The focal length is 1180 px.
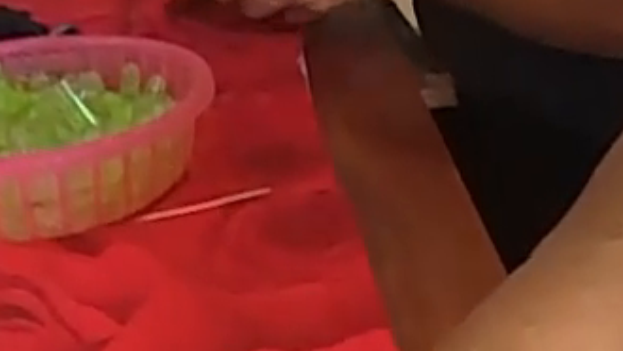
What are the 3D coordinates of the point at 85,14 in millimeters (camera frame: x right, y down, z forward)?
(-161, -115, 837)

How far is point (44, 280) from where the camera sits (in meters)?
0.467

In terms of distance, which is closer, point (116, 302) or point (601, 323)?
point (601, 323)

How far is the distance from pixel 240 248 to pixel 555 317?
29.3 centimetres

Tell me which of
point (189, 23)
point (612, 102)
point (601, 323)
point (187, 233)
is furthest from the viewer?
point (189, 23)

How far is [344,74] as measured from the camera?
0.705 metres

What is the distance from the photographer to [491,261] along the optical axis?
0.479 metres

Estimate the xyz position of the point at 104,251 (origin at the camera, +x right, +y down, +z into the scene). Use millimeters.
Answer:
(-86, 32, 485)

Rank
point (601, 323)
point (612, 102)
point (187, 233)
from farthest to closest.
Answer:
point (612, 102)
point (187, 233)
point (601, 323)

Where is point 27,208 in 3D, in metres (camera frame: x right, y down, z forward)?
(-0.118, 0.014, 0.488)

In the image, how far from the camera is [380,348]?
16.23 inches

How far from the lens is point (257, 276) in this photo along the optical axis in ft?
1.528

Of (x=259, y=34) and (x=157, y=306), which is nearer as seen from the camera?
(x=157, y=306)

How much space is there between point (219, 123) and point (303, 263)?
156 millimetres

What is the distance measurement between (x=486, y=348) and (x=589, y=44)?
41.8cm

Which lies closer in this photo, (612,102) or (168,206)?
(168,206)

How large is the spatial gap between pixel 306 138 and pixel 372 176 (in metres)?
0.047

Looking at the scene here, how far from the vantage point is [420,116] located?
65.4 cm

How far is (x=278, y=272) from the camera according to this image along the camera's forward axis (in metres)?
0.469

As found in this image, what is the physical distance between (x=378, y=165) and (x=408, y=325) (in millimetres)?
161

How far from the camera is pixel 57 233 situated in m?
0.502

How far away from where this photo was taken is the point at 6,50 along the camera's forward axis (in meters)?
0.607

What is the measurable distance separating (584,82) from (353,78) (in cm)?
13.4
